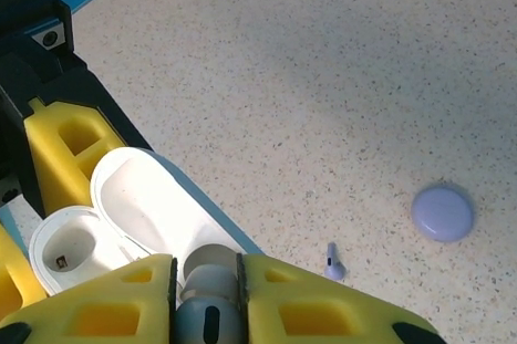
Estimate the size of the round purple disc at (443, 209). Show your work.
Physical size: about 4.9 cm
Endpoints: (443, 186), (443, 241)
Size in pixels = 241 - 186 = 55 px
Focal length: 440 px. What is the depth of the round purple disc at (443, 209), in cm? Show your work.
Distance from the camera = focal length * physical size / size in pixels = 440 * 4.9 / 55 = 39.2 cm
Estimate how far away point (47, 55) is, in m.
0.133
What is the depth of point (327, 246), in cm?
40.8
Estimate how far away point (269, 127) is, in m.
0.486
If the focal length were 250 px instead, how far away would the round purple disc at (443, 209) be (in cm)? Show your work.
Distance from the camera = focal length * physical size / size in pixels = 250 * 4.9 / 55 = 22.3 cm
